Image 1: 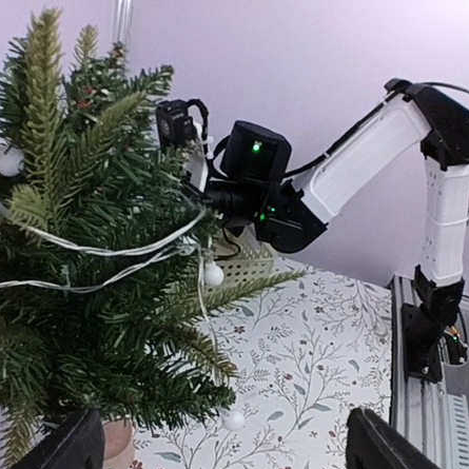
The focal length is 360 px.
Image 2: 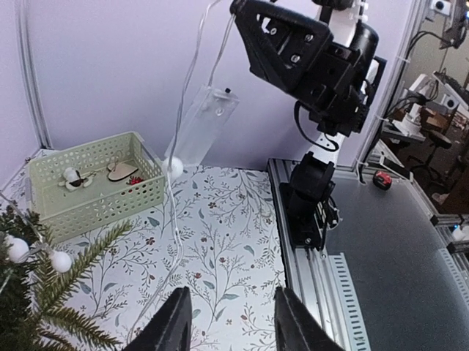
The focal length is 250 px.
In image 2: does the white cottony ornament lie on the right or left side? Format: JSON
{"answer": "left"}

